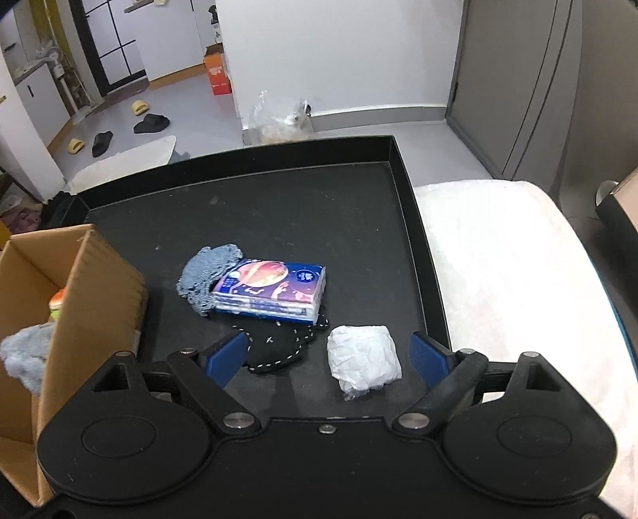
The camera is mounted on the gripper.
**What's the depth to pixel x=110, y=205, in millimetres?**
~287 millimetres

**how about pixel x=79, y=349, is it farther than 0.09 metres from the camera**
yes

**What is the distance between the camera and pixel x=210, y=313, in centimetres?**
~21.3 centimetres

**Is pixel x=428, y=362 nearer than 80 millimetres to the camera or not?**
no

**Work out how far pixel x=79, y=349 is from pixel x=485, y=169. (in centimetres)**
~118.7 centimetres

